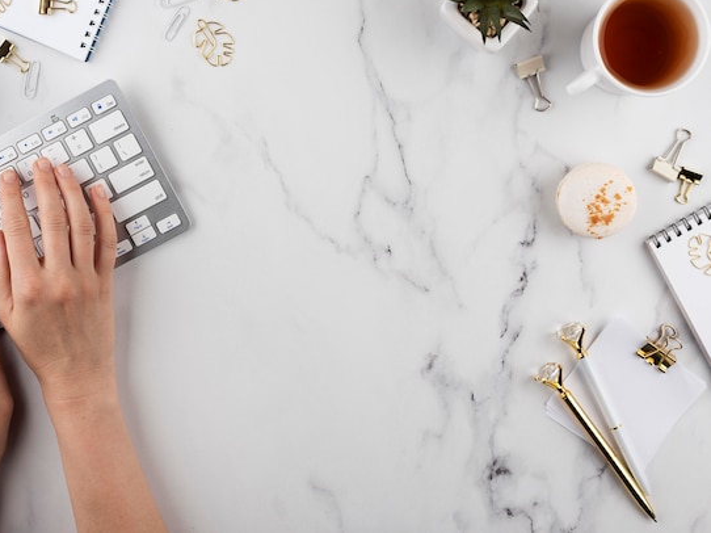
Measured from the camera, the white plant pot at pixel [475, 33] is 70cm away.
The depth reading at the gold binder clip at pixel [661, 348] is 75cm.
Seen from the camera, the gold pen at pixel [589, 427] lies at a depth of 74cm.
